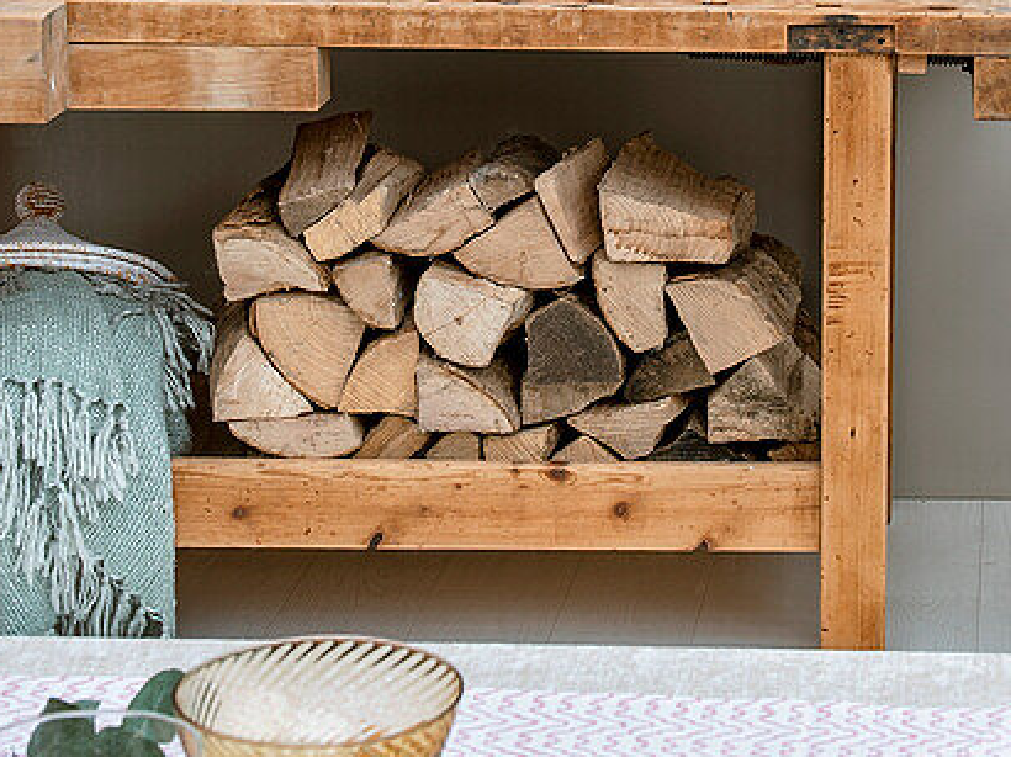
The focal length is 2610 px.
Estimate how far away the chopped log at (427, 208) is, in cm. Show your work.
Edge pixels: (376, 244), (476, 154)
Real size: about 14.3 cm
Size in the image = sqrt((476 - 376)^2 + (244 - 154)^2) = 135 px
Depth = focal length * real size / size in the image = 2610 * 14.3 / 135 = 276.5 cm
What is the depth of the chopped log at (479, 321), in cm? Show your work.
Edge pixels: (417, 281), (524, 319)
Real size: about 12.2 cm
Size in the image = sqrt((524 - 417)^2 + (319 - 281)^2) = 114 px
Depth = focal length * real size / size in the image = 2610 * 12.2 / 114 = 279.3 cm
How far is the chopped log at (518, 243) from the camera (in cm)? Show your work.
Edge pixels: (455, 261), (542, 208)
Real size: about 10.9 cm
Size in the image = sqrt((542 - 455)^2 + (261 - 208)^2) = 102 px
Depth = focal length * real size / size in the image = 2610 * 10.9 / 102 = 278.9 cm
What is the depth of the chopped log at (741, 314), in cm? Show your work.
Edge pixels: (684, 328), (799, 267)
Real size: about 13.9 cm
Size in the image = sqrt((799 - 684)^2 + (328 - 267)^2) = 130 px
Depth = focal length * real size / size in the image = 2610 * 13.9 / 130 = 279.1 cm
